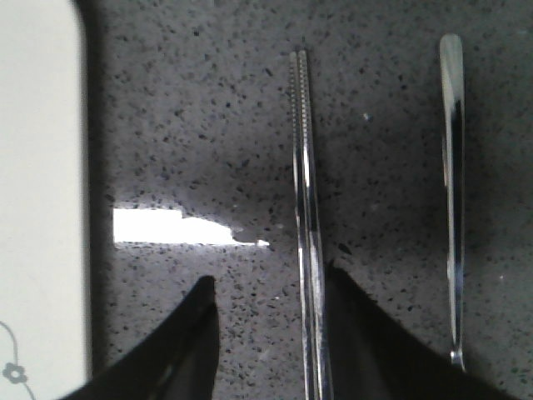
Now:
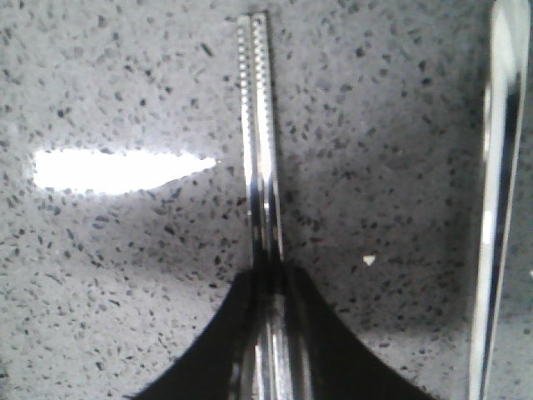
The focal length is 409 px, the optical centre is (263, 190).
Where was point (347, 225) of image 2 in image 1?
[358, 182]
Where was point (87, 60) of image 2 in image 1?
[196, 80]
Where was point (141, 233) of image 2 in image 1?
[220, 192]
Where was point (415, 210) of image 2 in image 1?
[403, 170]
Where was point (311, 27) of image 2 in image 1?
[332, 56]
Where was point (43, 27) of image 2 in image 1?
[171, 61]
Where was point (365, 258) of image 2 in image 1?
[371, 206]
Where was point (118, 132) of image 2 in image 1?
[211, 125]
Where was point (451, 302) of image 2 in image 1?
[433, 237]
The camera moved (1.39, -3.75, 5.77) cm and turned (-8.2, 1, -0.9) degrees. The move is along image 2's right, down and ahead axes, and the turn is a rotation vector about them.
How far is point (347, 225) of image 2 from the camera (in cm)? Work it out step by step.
Same point in image 1: (358, 182)
Lens distortion: small
Without the rotation = (358, 182) rotated by (8.2, -1, 0.9) degrees = (352, 124)
Parallax in y = 124 - 225 = -101 px
Pixels from centre = 124 - 190 = -66 px
Depth = (focal length × move down - pixels from centre × move ahead) / parallax = (409 × (-3.75) - (-66) × 5.77) / (-101) = (-1533.75 - (-380.82)) / (-101) = -1152.93 / (-101) = 11.4 cm
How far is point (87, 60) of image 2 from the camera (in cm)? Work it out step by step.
Same point in image 1: (196, 80)
Lens distortion: small
Without the rotation = (196, 80) rotated by (8.2, -1, 0.9) degrees = (187, 13)
Parallax in x = 187 - 87 = 100 px
Pixels from centre = 187 - 263 = -76 px
Depth = (focal length × move right - pixels from centre × move ahead) / parallax = (409 × 1.39 - (-76) × 5.77) / 100 = (568.51 - (-438.52)) / 100 = 1007.03 / 100 = 10.1 cm
